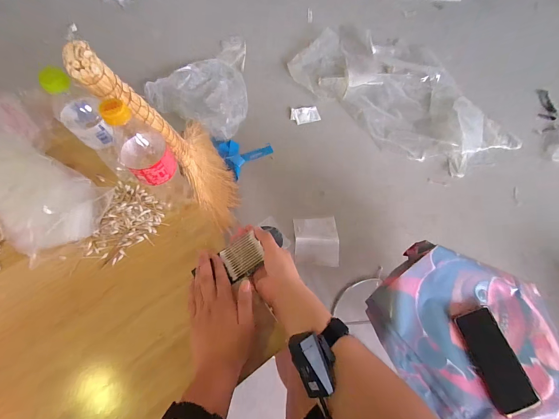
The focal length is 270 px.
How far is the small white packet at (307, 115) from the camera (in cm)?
127.1
